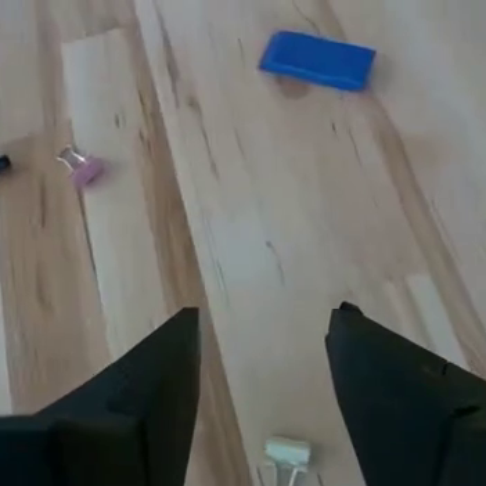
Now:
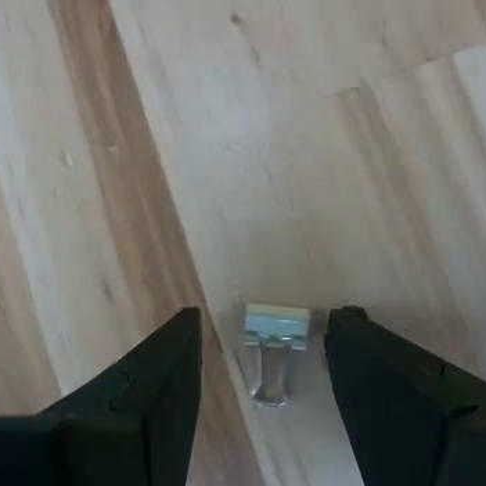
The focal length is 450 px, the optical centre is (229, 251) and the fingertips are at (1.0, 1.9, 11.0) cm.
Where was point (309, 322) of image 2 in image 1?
[310, 451]
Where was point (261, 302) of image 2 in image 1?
[277, 435]
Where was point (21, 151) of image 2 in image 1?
[124, 316]
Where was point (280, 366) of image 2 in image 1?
[289, 482]
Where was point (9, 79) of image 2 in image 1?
[120, 268]
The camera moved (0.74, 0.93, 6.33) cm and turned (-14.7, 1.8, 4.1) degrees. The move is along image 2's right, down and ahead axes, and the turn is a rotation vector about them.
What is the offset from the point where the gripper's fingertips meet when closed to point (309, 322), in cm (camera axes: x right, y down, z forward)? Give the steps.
Same point in image 1: (310, 451)
Lens distortion: small, but the parallax is too slight for a reliable depth
Depth: about 11.0 cm
Right of the camera = (x - centre x) * depth / focal length = (309 - 229) * 11.0 / 450 = 2.0 cm
Down from the camera = (y - centre y) * depth / focal length = (322 - 251) * 11.0 / 450 = 1.7 cm
Offset = (right, down, depth) - fingertips = (2.0, 1.7, 11.0) - (1.0, 1.9, 11.0) = (1.0, -0.2, 0.0) cm
Between the fingers? yes
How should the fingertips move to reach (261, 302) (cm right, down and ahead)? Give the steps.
Same point in image 1: (277, 435)
Lens distortion: small
Corrected for the turn = (277, 435) rotated by (14.7, -1.8, -4.1) degrees = (268, 307)
Disparity in x = 268 - 261 = 7 px, too small to triangulate
Depth: about 11.1 cm
Right of the camera = (x - centre x) * depth / focal length = (261 - 229) * 11.1 / 450 = 0.8 cm
Down from the camera = (y - centre y) * depth / focal length = (302 - 251) * 11.1 / 450 = 1.3 cm
Offset = (right, down, depth) - fingertips = (0.8, 1.3, 11.1) - (1.0, 1.9, 11.0) = (-0.2, -0.6, 0.1) cm
Between the fingers? yes
